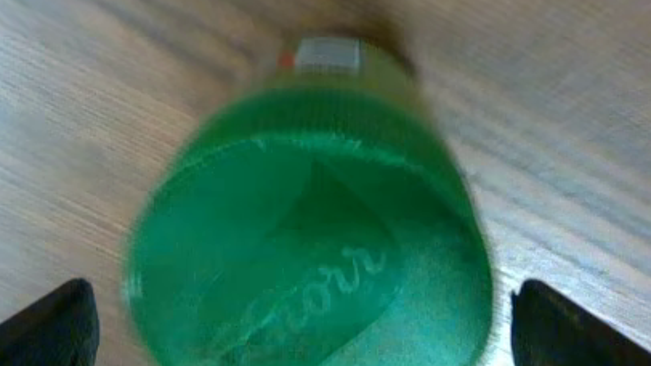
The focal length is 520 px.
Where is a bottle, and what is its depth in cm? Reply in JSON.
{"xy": [310, 288], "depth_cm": 8.4}
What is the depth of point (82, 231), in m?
0.187
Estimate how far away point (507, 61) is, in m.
0.154
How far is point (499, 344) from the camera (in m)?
0.184
